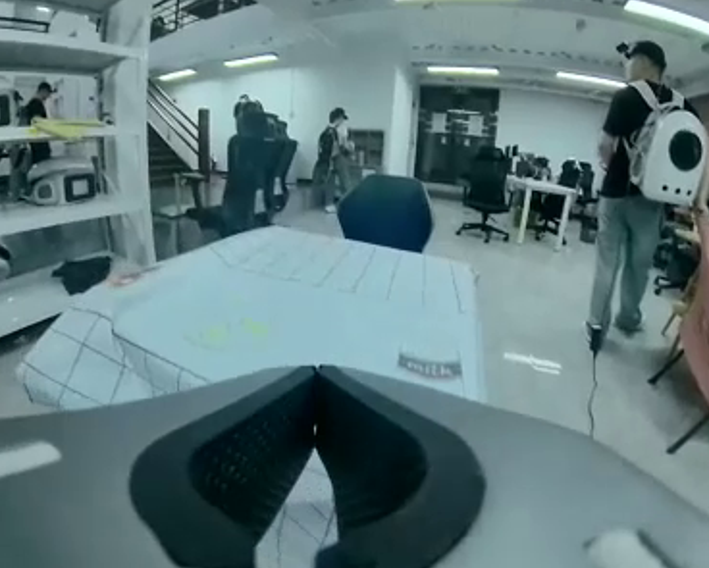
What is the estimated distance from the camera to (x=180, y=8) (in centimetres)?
319.4

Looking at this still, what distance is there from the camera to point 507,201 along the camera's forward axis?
3.519 m

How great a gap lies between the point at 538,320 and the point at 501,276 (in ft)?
2.312

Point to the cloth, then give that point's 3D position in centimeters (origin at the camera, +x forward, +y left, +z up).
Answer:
[274,297], at (51.4, 14.3, -2.7)

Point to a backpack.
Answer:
[673,160]

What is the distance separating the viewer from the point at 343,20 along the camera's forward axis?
2966 mm

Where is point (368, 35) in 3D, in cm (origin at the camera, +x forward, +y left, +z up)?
(343.7, -32.5, 373.4)

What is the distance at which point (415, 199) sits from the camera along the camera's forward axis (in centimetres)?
122.4

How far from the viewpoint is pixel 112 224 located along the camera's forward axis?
5.219ft

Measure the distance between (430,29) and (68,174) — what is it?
180.53 inches

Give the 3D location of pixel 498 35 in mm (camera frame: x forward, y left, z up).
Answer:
(3016, -2177, 3373)

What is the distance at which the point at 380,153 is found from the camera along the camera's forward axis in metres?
4.227

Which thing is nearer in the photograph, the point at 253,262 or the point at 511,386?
the point at 253,262

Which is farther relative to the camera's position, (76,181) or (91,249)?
(91,249)

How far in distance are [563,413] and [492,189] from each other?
287.8 cm

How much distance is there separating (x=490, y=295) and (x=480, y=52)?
4180 millimetres

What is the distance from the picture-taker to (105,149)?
135.4 centimetres

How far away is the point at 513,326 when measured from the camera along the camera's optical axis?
183.3 centimetres

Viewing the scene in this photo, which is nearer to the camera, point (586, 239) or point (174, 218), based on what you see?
point (174, 218)
